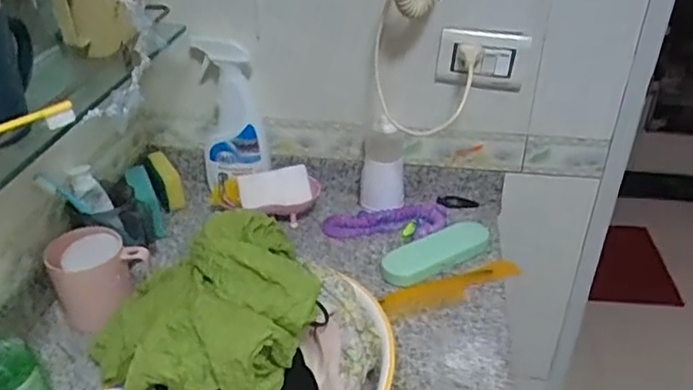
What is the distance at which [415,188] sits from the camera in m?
0.93

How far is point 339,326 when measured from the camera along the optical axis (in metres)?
0.65

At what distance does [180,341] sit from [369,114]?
0.51 metres

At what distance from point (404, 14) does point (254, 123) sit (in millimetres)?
297

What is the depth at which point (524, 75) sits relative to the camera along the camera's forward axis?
80.9 centimetres

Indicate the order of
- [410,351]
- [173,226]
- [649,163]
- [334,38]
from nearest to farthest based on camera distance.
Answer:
[410,351], [334,38], [173,226], [649,163]

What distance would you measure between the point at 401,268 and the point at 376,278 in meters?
0.04

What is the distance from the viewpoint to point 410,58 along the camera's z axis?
94.5 centimetres

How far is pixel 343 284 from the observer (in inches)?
27.33

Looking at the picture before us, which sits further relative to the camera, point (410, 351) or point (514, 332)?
point (514, 332)

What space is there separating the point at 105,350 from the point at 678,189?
2.20 meters

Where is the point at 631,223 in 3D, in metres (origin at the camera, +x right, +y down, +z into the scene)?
(0.997, 0.100, 2.109)

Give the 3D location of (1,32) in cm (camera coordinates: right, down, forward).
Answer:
(-27.5, -13.0, 48.7)

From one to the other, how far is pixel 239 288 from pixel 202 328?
4.6cm

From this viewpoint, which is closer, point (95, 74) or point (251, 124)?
point (95, 74)

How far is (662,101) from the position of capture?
2.03 meters

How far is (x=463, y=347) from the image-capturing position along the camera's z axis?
70.7cm

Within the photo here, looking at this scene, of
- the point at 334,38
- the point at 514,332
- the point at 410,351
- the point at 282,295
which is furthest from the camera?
the point at 514,332

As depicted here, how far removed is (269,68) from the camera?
934mm

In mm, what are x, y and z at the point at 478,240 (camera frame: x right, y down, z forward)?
(187, 64, 854)

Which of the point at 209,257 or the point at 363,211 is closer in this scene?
the point at 209,257

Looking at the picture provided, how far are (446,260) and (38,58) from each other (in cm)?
56.1

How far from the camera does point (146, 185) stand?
0.90 m
